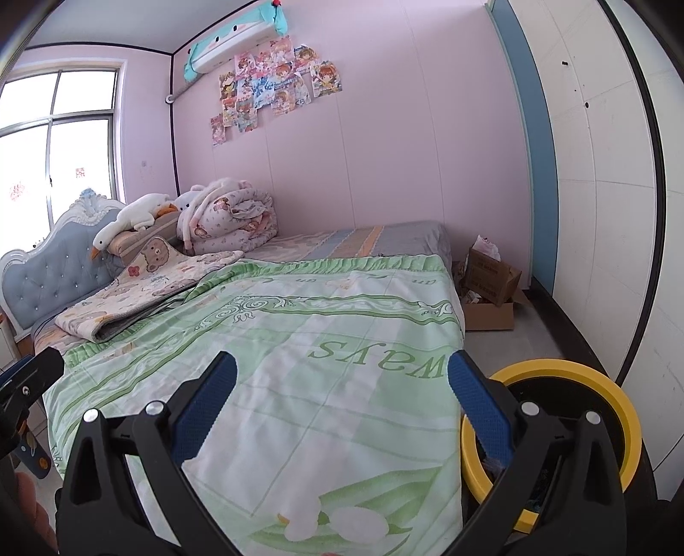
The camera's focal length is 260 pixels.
distance camera to the surface at (411, 171): 1.5 m
depth to the surface at (195, 171): 2.1 m
depth of the surface at (274, 206): 1.9 m
